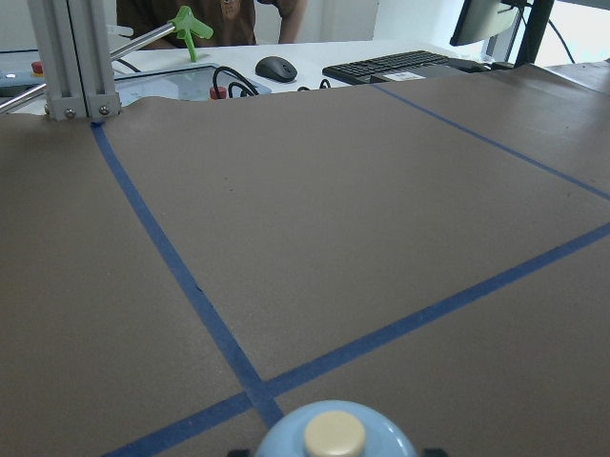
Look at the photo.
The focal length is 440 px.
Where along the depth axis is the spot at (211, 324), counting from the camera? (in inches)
Approx. 9.7 inches.
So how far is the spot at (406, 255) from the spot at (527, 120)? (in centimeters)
Approx. 39.8 centimeters.
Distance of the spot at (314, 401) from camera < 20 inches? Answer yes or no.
Yes.
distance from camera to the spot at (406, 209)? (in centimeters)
Approx. 37.3 centimeters.
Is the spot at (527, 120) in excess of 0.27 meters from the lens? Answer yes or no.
Yes.
